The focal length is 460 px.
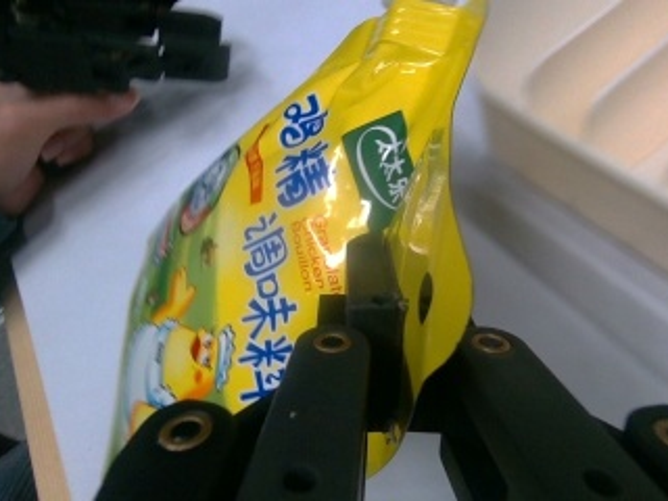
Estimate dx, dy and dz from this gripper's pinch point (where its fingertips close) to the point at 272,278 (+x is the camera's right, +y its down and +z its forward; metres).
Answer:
(-0.026, 0.001, 0.003)

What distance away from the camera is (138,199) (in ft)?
0.925

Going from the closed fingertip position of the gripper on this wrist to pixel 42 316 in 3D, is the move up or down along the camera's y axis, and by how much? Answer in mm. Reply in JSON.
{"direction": "down", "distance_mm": 31}

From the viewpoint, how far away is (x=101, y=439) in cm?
20.7

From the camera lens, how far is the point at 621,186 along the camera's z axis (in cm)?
16.1

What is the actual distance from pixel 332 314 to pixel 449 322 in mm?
24

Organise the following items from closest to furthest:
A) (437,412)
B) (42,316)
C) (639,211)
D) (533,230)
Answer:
(437,412)
(639,211)
(533,230)
(42,316)

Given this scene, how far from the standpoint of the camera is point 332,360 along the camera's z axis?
0.069m

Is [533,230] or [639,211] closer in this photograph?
[639,211]

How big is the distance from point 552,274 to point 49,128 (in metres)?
0.279

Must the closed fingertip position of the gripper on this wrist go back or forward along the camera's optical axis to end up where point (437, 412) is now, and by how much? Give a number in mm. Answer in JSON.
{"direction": "back", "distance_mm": 33}

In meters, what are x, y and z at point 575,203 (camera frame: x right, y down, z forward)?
(0.100, -0.020, 0.187)

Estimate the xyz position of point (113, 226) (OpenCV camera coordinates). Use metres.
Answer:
(-0.134, -0.015, 0.277)

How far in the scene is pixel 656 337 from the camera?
15.8 centimetres

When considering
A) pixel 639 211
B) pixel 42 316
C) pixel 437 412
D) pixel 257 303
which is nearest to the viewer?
pixel 437 412

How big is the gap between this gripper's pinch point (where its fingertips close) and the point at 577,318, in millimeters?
102

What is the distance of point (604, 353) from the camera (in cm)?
16.2

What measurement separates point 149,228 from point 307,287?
19.2cm

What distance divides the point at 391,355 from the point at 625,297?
0.430 feet

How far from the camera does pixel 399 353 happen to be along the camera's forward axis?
0.080m

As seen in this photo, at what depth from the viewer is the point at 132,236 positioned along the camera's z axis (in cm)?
26.7

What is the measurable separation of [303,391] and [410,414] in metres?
0.024

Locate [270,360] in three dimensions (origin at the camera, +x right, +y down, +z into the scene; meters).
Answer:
(-0.015, 0.026, 0.107)

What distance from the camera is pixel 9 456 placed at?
285 mm

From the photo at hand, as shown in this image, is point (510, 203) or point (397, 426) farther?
point (510, 203)

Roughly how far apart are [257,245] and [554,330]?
4.69 inches

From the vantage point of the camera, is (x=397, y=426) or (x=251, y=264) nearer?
(x=397, y=426)
